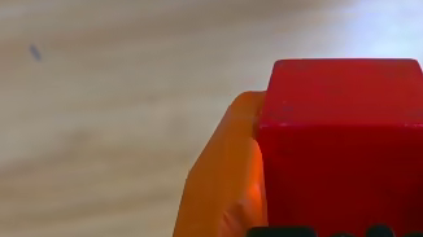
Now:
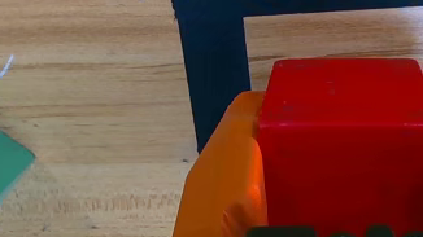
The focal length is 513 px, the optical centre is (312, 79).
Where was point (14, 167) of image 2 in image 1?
out of view
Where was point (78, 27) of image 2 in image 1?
hidden
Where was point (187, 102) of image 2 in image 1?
out of view
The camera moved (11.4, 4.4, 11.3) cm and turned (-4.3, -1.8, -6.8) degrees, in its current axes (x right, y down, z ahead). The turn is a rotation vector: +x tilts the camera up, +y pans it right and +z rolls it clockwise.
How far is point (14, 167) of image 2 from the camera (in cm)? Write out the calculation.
Match in image 1: out of view, so can't triangulate
Estimated depth ≈ 16.3 cm
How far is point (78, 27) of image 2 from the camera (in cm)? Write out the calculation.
Match in image 1: hidden, so can't triangulate
Estimated depth ≈ 15.6 cm
